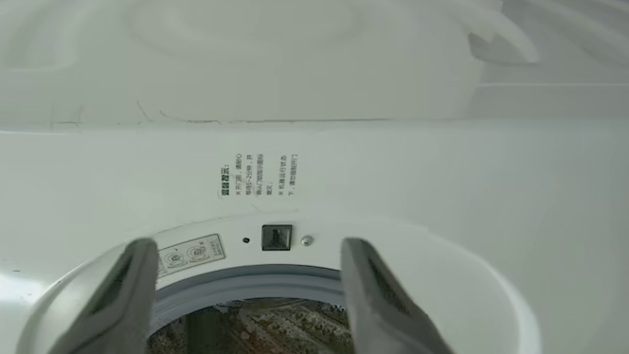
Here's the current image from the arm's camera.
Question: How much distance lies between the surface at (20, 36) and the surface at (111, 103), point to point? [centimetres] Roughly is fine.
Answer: around 19 cm

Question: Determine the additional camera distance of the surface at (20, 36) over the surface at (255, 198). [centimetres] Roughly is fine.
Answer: around 9 cm

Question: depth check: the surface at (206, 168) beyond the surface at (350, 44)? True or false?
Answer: false

